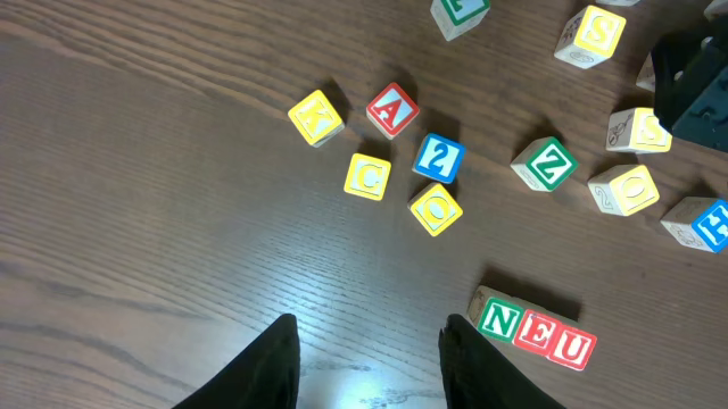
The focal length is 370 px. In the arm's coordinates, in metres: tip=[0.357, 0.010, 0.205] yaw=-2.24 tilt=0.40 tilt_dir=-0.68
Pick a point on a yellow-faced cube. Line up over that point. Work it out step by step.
Yellow-faced cube: pixel (436, 209)
Where the gripper would land: (364, 231)
Error right in the image ≈ 0.053 m
Error up in the image ≈ 0.022 m
Image right, in the arm's axes = (cos(yaw), sin(yaw)) = (cos(-2.24), sin(-2.24)) = (-0.620, -0.784)
Image up, in the arm's axes = (-sin(yaw), cos(yaw)) = (0.784, -0.620)
Move = error right × image right + error up × image up = 0.053 × (-0.620, -0.784) + 0.022 × (0.784, -0.620) = (-0.016, -0.055) m
Target = tip + move = (0.357, 0.010) + (-0.016, -0.055) = (0.341, -0.045) m
Length of the move = √((-0.016)² + (-0.055)²) = 0.057 m
Already lined up (within 0.02 m)? 0.057 ≥ 0.02, so no
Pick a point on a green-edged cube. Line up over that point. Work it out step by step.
Green-edged cube: pixel (451, 18)
Where the gripper would land: (364, 231)
Error right in the image ≈ 0.061 m
Error up in the image ≈ 0.159 m
Image right, in the arm's axes = (cos(yaw), sin(yaw)) = (cos(-2.24), sin(-2.24)) = (-0.620, -0.784)
Image up, in the arm's axes = (-sin(yaw), cos(yaw)) = (0.784, -0.620)
Move = error right × image right + error up × image up = 0.061 × (-0.620, -0.784) + 0.159 × (0.784, -0.620) = (0.087, -0.146) m
Target = tip + move = (0.357, 0.010) + (0.087, -0.146) = (0.444, -0.136) m
Length of the move = √(0.087² + (-0.146)²) = 0.170 m
Already lined up (within 0.02 m)? 0.170 ≥ 0.02, so no
